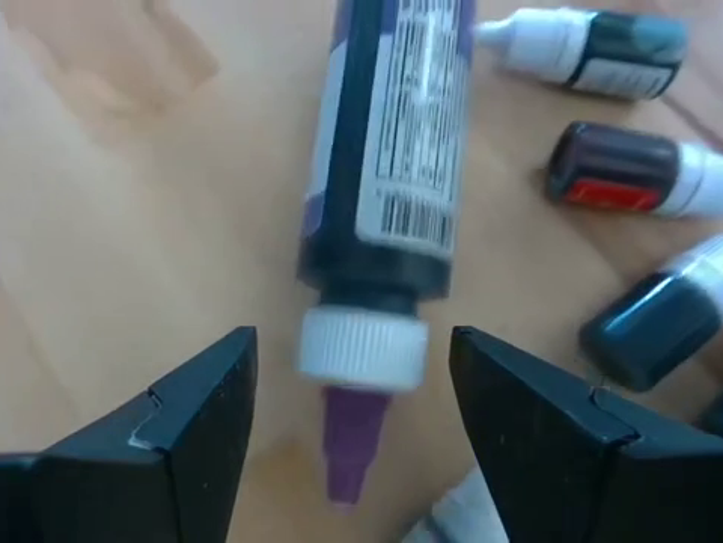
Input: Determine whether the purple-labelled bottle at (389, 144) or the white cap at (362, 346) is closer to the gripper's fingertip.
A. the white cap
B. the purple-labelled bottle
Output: A. the white cap
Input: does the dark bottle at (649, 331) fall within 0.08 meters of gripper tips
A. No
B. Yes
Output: B. Yes
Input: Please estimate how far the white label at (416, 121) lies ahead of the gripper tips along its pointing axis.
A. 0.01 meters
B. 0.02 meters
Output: A. 0.01 meters
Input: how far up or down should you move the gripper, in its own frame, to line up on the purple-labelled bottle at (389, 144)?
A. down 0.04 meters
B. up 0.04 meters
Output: B. up 0.04 meters
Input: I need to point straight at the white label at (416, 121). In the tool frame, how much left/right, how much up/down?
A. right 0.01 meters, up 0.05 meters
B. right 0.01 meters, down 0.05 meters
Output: A. right 0.01 meters, up 0.05 meters
